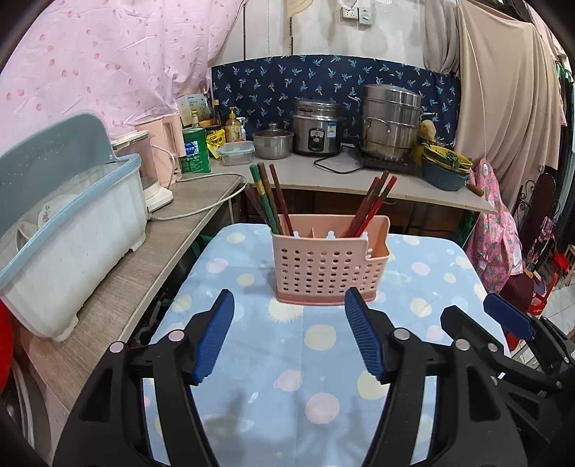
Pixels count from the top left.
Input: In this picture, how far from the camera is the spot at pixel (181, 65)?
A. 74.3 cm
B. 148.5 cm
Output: A
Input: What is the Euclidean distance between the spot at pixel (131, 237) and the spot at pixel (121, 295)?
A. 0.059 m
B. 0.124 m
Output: B
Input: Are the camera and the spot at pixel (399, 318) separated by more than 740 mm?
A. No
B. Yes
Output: A
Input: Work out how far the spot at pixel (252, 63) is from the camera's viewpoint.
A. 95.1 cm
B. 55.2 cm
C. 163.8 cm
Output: A
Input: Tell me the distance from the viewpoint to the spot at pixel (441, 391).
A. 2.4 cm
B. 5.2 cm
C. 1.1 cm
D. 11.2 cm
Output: B
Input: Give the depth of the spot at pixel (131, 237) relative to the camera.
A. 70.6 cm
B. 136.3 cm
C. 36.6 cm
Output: C
